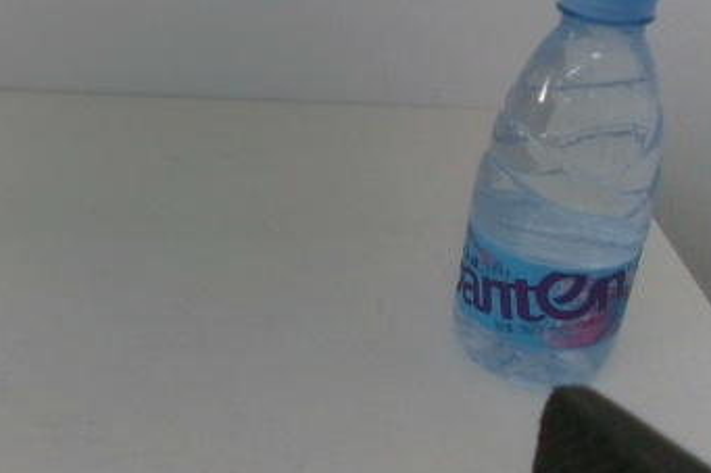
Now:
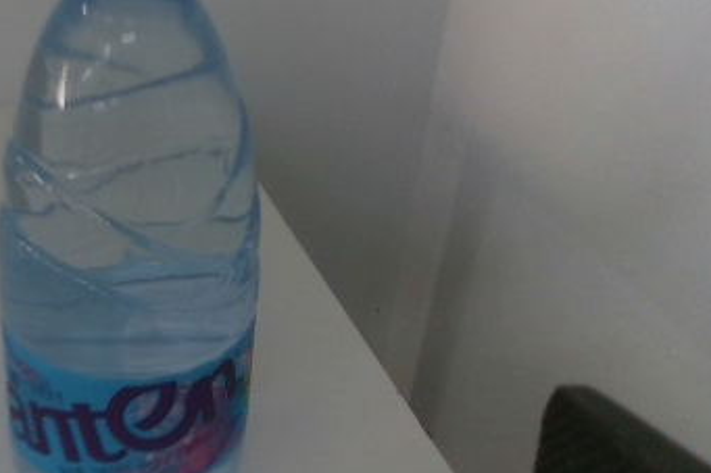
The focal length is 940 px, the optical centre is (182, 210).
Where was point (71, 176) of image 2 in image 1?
[543, 135]
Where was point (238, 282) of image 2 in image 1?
[638, 220]
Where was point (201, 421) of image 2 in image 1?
[596, 307]
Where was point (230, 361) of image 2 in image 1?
[623, 272]
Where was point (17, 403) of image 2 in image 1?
[472, 278]
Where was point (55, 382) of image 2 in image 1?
[505, 263]
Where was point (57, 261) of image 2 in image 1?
[523, 186]
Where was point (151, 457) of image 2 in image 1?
[559, 324]
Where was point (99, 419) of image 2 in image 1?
[531, 291]
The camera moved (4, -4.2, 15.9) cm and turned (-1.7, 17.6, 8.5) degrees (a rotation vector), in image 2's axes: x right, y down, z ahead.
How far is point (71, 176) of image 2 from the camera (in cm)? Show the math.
In image 1: (543, 135)
Lens distortion: small
With the camera's turn undone = (543, 135) rotated by (1.7, -17.6, -8.5) degrees = (224, 84)
Parallax in x = 224 - 71 = 153 px
Pixels from centre = 224 - 182 = 42 px
Depth = (focal length * move right - pixels from centre * move ahead) / parallax = (940 * 4 - 42 * 15.9) / 153 = (3760 - 667.8) / 153 = 3092.2 / 153 = 20.2 cm
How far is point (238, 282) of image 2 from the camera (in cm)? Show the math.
In image 1: (638, 220)
Lens distortion: small
With the camera's turn undone = (638, 220) rotated by (1.7, -17.6, -8.5) degrees = (315, 151)
Parallax in y = 151 - 282 = -131 px
Pixels from centre = 151 - 210 = -59 px
Depth = (focal length * move down - pixels from centre * move ahead) / parallax = (940 * (-4.2) - (-59) * 15.9) / (-131) = (-3948 - (-938.1)) / (-131) = -3009.9 / (-131) = 23.0 cm
